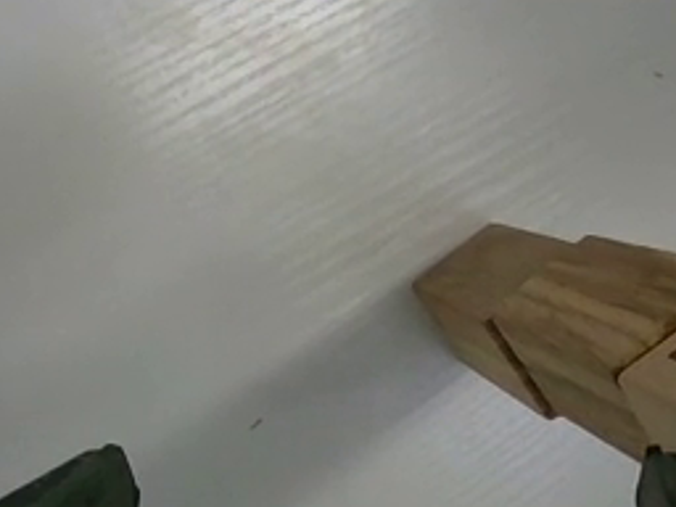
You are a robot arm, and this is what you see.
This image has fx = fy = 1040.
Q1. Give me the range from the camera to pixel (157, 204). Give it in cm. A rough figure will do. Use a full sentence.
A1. The range from the camera to pixel (157, 204) is 27 centimeters.

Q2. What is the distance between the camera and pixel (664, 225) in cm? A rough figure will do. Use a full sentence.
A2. Pixel (664, 225) appears at a camera distance of 30 centimeters.

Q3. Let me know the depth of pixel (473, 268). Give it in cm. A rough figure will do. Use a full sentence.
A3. The estimated depth of pixel (473, 268) from the camera is 26 centimeters.

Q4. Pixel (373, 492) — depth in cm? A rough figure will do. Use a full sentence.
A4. The depth of pixel (373, 492) is 29 centimeters.

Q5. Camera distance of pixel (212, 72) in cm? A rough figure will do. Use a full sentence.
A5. The z-distance from the camera to pixel (212, 72) is 26 centimeters.

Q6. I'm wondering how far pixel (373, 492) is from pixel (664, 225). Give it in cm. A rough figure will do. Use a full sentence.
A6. The segment joining pixel (664, 225) and pixel (373, 492) has a length of 11 centimeters.

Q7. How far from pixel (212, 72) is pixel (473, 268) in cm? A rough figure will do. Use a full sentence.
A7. Between pixel (473, 268) and pixel (212, 72), the distance is 8 centimeters.

